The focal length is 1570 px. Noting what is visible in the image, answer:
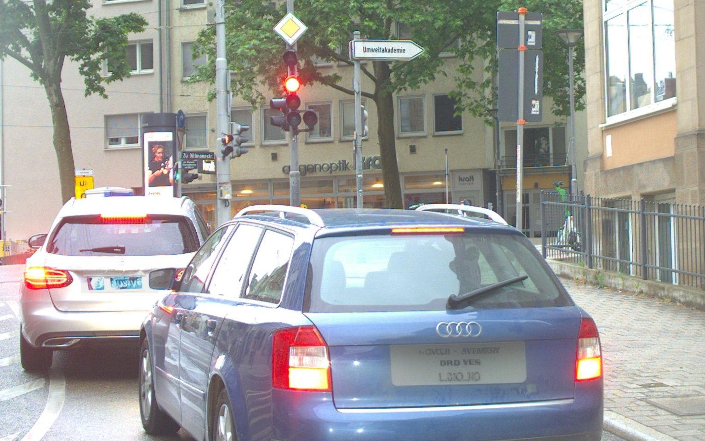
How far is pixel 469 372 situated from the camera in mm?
6677

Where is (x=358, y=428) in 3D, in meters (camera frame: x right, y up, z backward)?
(0.02, -0.86, -6.56)

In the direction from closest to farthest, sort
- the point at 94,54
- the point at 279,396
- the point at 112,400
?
the point at 279,396, the point at 112,400, the point at 94,54

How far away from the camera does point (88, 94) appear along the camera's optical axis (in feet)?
217

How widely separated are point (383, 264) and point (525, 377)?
2.53 ft

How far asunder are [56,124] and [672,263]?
4912 cm

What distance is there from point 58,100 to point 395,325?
61.7m

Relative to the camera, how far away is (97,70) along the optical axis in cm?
6605

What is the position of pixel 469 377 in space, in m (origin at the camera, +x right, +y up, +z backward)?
(0.50, -0.66, -6.67)

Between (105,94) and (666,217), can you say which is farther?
(105,94)

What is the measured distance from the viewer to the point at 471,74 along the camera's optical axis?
58644 mm

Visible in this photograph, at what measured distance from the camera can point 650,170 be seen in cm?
2091

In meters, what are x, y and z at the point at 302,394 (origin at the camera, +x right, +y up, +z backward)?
(-0.21, -0.71, -6.49)

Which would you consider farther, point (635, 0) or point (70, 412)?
point (635, 0)

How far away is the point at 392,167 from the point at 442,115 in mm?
2788

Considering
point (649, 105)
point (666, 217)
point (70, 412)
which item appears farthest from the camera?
point (649, 105)

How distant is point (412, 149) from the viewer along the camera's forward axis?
59371mm

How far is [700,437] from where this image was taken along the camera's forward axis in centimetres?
938

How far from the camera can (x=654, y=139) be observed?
20867mm

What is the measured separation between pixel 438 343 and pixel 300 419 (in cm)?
66

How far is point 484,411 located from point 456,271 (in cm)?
70

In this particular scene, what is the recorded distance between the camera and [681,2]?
2291 centimetres
